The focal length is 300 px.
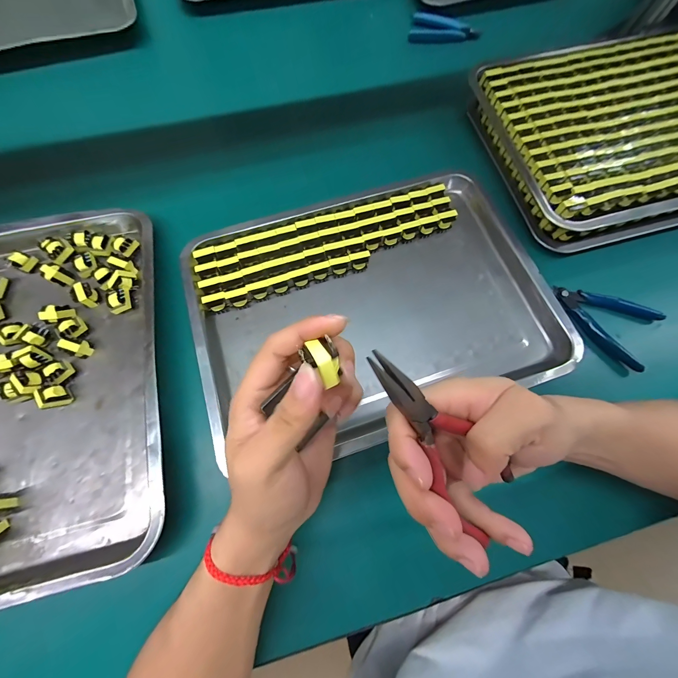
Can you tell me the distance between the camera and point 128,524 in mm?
268

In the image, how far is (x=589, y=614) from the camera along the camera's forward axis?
270 millimetres

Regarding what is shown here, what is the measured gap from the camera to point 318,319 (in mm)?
166

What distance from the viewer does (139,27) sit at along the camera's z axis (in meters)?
0.520

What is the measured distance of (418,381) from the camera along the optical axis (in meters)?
0.330

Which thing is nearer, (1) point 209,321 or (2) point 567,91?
(1) point 209,321

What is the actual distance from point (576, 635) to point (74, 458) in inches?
19.43

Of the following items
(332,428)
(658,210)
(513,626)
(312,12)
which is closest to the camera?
(332,428)

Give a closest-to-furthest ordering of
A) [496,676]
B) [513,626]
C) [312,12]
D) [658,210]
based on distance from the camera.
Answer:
[496,676]
[513,626]
[658,210]
[312,12]

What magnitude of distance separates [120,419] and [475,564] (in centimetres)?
32.8

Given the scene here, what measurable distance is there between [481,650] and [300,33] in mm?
950

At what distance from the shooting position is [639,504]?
0.884 feet

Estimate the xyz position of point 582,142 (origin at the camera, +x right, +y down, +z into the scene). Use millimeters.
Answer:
(303, -245, 370)

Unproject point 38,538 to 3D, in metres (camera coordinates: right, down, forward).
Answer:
(-0.276, 0.183, 0.272)

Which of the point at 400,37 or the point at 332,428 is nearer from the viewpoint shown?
the point at 332,428

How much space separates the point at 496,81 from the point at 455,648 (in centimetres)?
66.7

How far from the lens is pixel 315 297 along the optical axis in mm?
355

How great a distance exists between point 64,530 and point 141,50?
75.8cm

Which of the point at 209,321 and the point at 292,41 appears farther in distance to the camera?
the point at 292,41

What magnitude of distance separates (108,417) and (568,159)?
1.954ft

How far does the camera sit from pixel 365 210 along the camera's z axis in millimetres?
366

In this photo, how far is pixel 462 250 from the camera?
38.0 cm

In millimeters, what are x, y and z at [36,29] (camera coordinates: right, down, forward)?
(-470, -482, 462)
